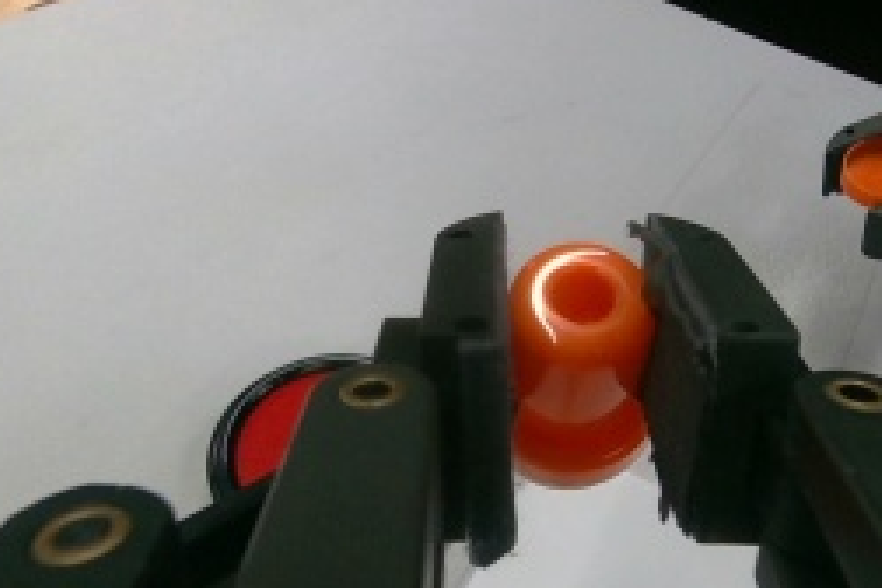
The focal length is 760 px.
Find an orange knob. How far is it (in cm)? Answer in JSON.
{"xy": [575, 337], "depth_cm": 9.2}
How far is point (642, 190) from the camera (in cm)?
33.6
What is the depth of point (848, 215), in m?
0.353
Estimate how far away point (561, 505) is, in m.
0.221
